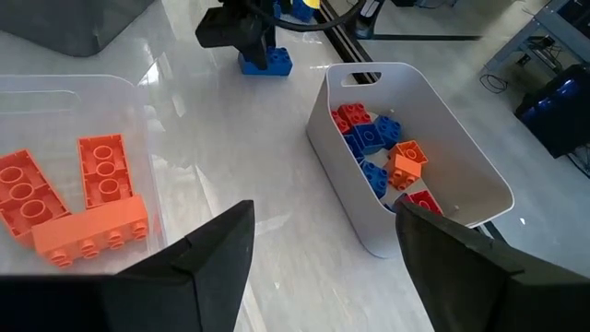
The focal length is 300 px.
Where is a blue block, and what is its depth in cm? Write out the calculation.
Position in the image: (365, 132)
Opposite edges: (361, 124), (376, 152)
Size in the image = √((376 − 361)² + (152 − 124)²) = 32 px
Real size ≈ 3.7 cm
Distance from the camera = focal length × real size / size in the image = 300 × 3.7 / 32 = 34.7 cm
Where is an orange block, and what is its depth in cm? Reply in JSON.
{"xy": [70, 238], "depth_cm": 18.4}
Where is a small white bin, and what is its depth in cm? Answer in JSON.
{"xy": [470, 189], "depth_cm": 32.0}
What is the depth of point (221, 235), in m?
0.077
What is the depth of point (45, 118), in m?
0.265
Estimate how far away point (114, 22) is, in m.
0.325
